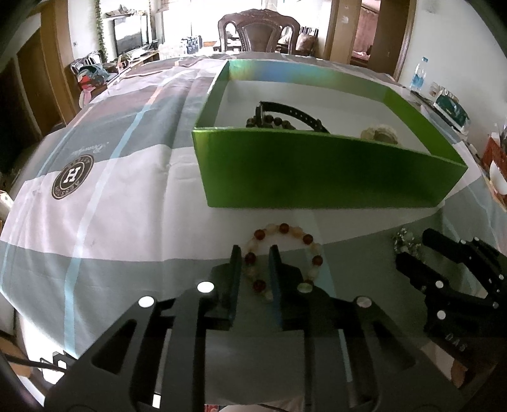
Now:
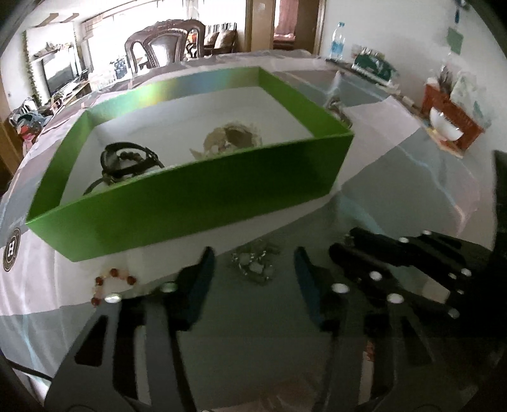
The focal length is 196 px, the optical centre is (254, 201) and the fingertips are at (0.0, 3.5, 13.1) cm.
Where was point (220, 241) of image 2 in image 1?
[373, 221]
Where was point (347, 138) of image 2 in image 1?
[462, 168]
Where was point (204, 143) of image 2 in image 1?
[360, 136]
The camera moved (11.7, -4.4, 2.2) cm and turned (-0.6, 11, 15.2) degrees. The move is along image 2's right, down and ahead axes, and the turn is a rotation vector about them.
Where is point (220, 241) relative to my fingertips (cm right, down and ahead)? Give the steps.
Same point in image 1: (373, 221)
Lens distortion: too large to triangulate
Estimated depth ≈ 15.4 cm
Right of the camera ≈ -2.7 cm
Down from the camera ≈ 3.3 cm
Offset = (right, down, depth) - fingertips = (-2.7, 3.3, 15.4) - (0.0, 3.5, 13.1) = (-2.7, -0.2, 2.3) cm
Would the fingertips close on that exact spot? no
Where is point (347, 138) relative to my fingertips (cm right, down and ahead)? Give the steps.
Same point in image 1: (462, 168)
Lens distortion: too large to triangulate
Estimated depth ≈ 13.0 cm
Right of the camera ≈ 7.0 cm
Down from the camera ≈ -4.7 cm
Offset = (right, down, depth) - fingertips = (7.0, -4.7, 13.0) - (0.0, 3.5, 13.1) = (7.0, -8.2, -0.1) cm
Would the fingertips close on that exact spot? no
